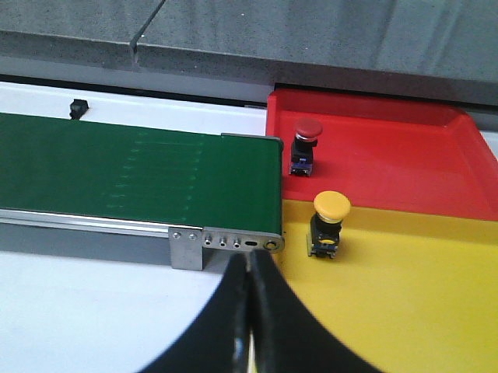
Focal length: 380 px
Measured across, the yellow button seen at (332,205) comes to 1.5 inches.
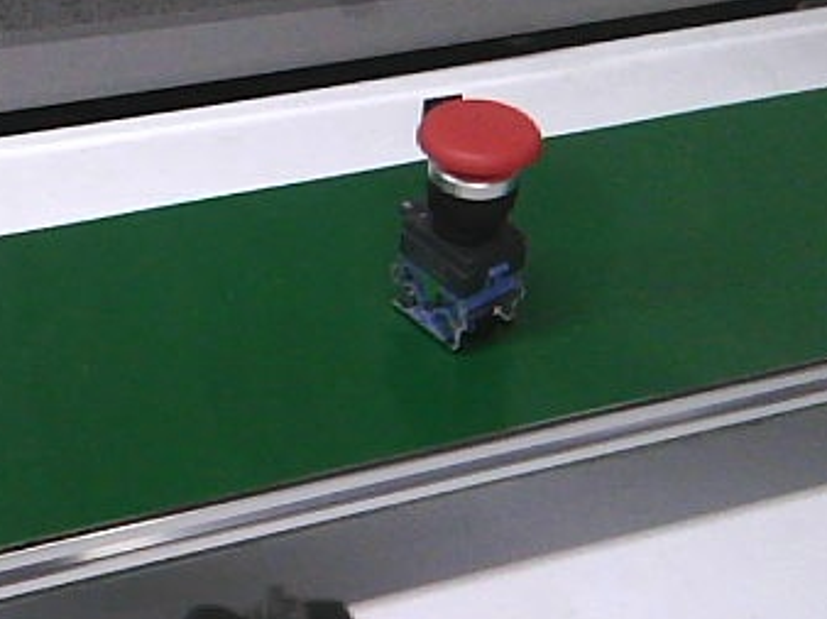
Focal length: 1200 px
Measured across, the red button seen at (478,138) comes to 1.4 inches.
